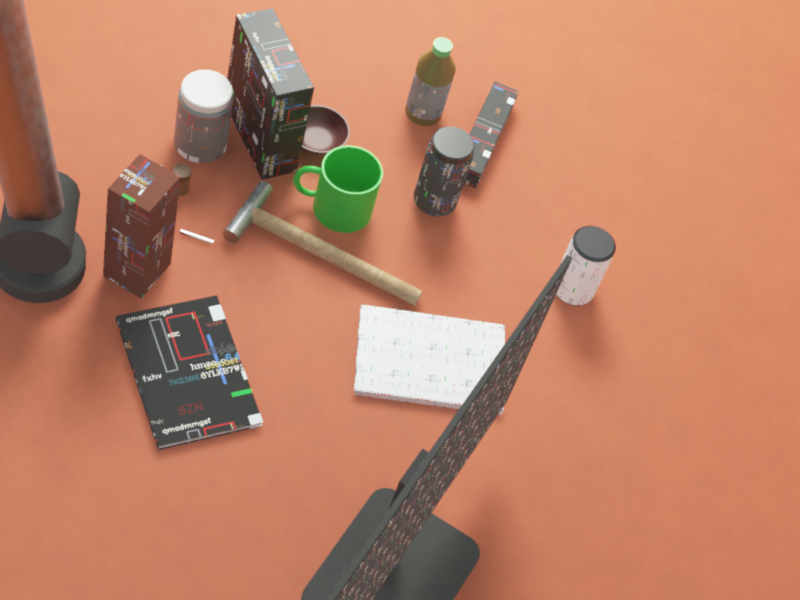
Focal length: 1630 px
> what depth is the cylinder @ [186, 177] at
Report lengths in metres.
2.42
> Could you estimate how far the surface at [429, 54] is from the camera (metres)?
2.53
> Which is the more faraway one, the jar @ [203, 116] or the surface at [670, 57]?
surface at [670, 57]
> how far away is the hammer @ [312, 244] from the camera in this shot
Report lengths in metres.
2.42
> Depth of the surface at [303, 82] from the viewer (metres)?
2.36
